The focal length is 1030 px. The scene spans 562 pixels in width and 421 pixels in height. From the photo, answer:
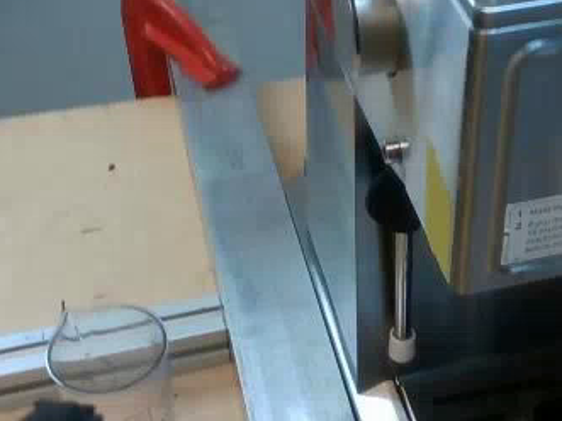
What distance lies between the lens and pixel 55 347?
468 millimetres

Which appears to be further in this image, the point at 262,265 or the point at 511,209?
the point at 262,265

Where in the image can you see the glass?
[119,413]

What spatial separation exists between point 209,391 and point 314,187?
5.36 inches

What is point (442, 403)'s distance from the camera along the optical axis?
49.7cm

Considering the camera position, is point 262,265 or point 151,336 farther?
point 262,265

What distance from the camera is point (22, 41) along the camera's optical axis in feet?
3.139

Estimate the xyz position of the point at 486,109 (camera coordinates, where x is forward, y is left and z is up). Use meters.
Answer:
(0.269, -0.054, 0.027)

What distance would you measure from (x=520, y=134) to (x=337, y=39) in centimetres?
9.8

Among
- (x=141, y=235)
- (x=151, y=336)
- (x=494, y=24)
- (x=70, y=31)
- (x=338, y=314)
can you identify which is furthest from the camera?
(x=70, y=31)

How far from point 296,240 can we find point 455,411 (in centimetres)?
15.2

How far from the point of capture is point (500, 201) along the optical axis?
0.955ft

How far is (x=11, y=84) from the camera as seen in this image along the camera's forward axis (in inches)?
38.33

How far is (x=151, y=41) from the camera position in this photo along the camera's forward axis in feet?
2.482

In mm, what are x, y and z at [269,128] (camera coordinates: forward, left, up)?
(705, 8, 56)

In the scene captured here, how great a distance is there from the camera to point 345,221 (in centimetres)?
47.2

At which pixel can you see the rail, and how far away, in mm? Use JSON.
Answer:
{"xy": [277, 370], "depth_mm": 527}

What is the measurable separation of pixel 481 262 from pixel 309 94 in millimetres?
224

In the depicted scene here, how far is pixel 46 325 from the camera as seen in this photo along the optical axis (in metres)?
0.626
